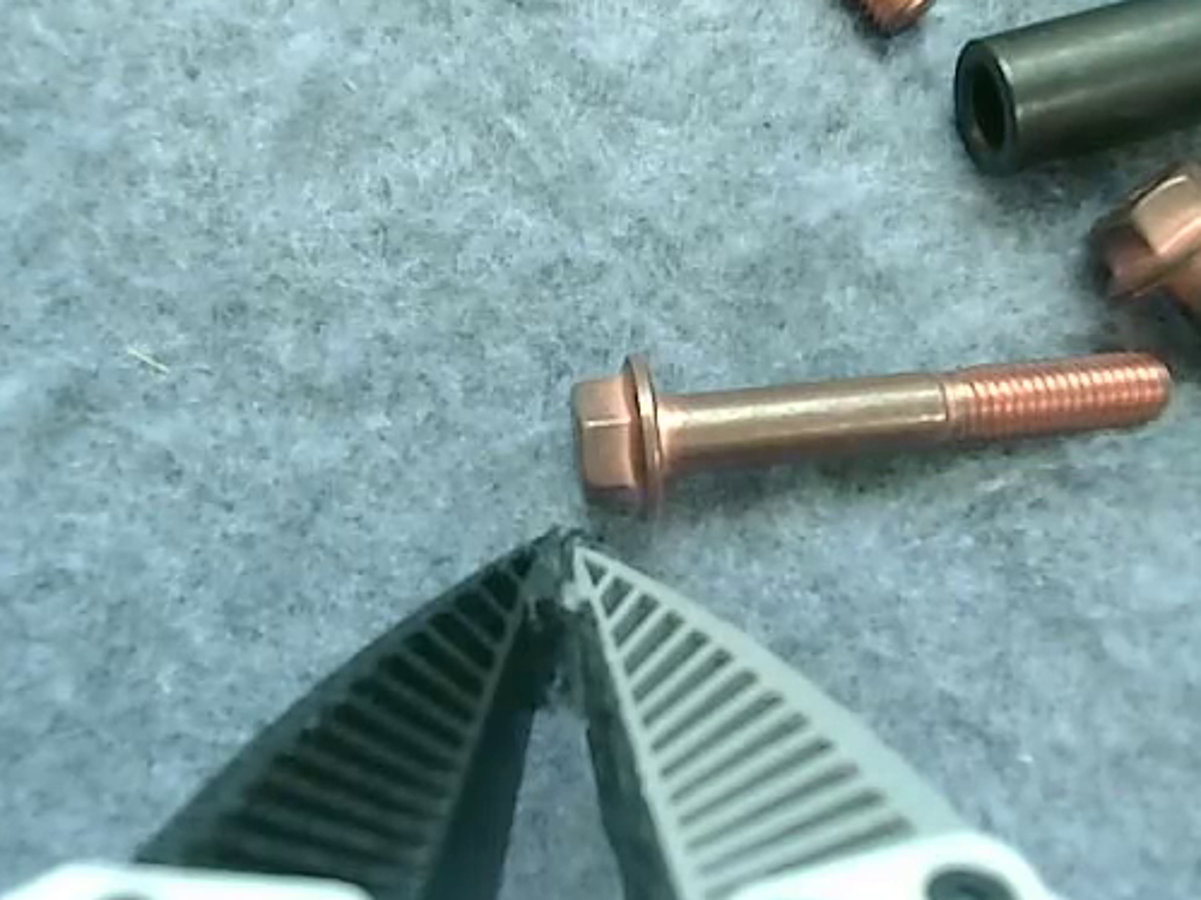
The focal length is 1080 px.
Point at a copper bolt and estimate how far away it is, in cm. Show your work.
Position in the image: (867, 407)
Endpoints: (576, 429), (1127, 426)
Size in pixels = √((1127 − 576)² + (429 − 426)²) = 551 px
Physical size ≈ 7.1 cm
Depth = focal length × physical size / size in pixels = 1080 × 7.1 / 551 = 13.9 cm
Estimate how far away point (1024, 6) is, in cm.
14.8
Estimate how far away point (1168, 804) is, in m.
0.14
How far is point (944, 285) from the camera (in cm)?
14.4
